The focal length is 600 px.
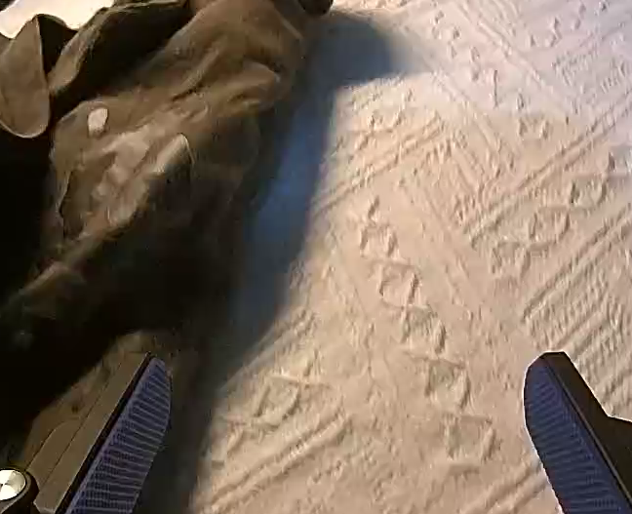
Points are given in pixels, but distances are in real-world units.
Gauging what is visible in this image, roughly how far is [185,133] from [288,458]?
0.314 feet

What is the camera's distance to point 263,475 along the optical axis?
144 millimetres

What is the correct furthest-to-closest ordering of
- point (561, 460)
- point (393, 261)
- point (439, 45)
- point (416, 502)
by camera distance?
point (439, 45), point (393, 261), point (416, 502), point (561, 460)

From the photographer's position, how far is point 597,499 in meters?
0.078

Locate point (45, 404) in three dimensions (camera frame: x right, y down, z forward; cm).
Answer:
(-7.2, 4.0, 14.8)

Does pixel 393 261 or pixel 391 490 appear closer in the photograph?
pixel 391 490

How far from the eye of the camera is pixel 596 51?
205 mm

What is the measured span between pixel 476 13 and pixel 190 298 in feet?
0.565

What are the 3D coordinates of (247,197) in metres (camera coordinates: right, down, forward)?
(-0.023, -0.020, 0.203)

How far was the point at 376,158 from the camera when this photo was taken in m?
0.201

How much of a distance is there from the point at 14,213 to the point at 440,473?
141mm

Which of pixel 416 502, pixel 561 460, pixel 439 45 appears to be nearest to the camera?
pixel 561 460

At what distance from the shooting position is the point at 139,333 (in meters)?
0.154

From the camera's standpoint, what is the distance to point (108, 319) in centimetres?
15.4

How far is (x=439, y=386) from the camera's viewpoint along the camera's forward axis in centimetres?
14.6

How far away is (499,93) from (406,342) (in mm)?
103

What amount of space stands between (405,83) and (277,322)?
107mm

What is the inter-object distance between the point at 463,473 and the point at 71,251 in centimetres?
11.5

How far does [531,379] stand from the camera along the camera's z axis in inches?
4.37

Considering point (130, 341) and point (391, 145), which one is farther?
point (391, 145)

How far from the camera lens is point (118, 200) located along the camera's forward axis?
0.162 meters

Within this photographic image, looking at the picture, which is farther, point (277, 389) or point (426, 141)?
point (426, 141)

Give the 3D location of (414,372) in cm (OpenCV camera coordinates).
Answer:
(2.5, 2.9, 15.1)
